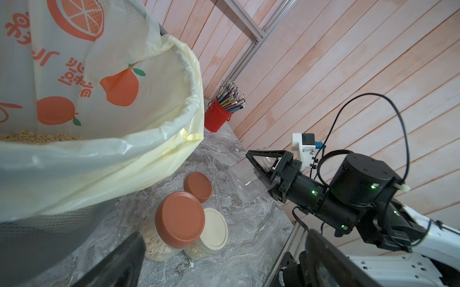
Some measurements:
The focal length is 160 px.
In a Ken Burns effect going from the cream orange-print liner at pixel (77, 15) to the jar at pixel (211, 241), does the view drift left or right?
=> Right
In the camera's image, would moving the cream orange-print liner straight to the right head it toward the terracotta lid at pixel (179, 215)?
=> Yes
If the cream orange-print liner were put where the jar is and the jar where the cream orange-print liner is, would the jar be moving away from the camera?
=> No
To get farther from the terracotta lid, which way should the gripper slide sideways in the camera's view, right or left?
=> Right
